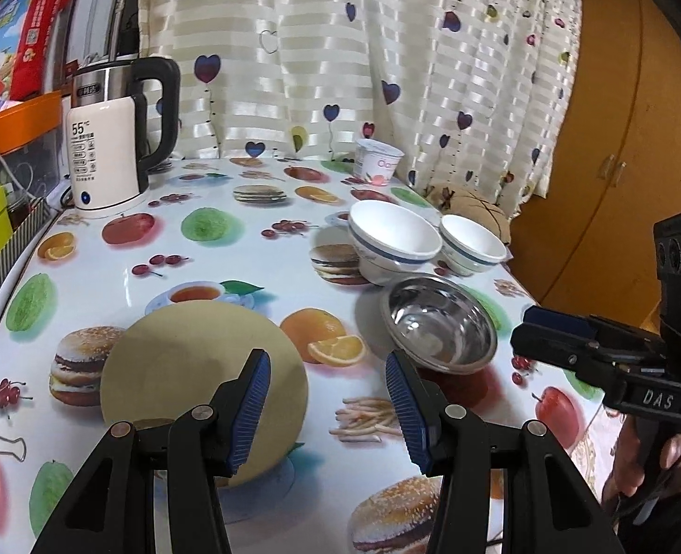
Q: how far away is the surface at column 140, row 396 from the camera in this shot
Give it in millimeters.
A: 148 mm
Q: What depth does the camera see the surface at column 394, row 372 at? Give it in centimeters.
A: 10.8 cm
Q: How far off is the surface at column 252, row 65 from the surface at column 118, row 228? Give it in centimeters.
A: 40.0 cm
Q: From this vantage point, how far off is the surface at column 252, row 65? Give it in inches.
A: 17.3 in
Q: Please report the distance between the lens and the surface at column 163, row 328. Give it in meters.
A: 0.191 m
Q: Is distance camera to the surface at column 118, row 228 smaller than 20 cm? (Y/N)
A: N
